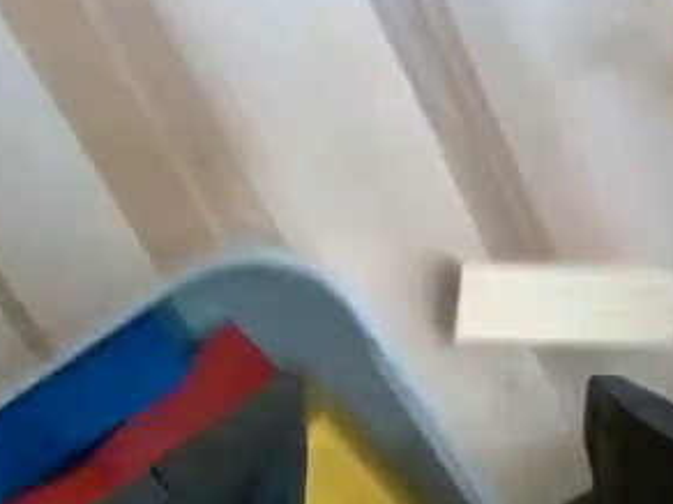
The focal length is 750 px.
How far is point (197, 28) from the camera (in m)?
0.206
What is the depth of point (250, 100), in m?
0.213
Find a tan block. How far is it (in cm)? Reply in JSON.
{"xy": [570, 302], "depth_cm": 23.6}
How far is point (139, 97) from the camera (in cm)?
20.7
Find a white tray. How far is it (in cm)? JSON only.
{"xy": [395, 390], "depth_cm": 24.2}
